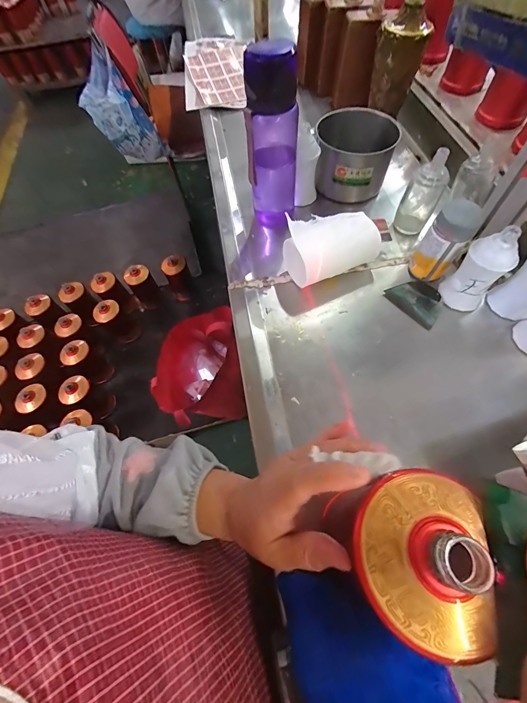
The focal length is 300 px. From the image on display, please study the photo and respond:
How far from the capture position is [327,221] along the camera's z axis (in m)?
0.46

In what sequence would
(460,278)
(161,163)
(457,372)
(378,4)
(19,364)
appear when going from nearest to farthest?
(460,278) < (457,372) < (378,4) < (19,364) < (161,163)

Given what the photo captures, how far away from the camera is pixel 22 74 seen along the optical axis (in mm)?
1886

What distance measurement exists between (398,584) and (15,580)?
0.670ft

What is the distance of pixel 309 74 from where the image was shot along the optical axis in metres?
0.72

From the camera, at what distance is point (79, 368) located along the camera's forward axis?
95.1 centimetres

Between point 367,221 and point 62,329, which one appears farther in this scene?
point 62,329

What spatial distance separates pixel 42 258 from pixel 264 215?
1501 mm

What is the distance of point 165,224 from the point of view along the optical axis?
1527 mm

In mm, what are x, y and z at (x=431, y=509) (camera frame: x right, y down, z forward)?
(97, 91, 174)

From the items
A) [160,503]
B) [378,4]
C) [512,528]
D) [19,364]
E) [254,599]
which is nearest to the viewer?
[512,528]

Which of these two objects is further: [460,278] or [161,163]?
[161,163]

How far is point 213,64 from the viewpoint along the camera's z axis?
0.74 metres

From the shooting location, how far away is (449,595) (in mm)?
153

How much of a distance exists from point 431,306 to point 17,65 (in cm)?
283.6

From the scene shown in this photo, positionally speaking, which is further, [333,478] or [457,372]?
[457,372]

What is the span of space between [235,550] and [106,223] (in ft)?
5.35

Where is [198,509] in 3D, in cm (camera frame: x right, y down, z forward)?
(-6.2, 15.2, 29.1)

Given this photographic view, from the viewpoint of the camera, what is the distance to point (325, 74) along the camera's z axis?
0.69m

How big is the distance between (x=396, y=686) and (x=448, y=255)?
455mm

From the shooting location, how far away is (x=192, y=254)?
1.31 metres

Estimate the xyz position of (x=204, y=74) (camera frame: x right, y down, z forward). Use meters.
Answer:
(-0.147, -0.692, 0.750)

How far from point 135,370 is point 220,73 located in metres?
0.89
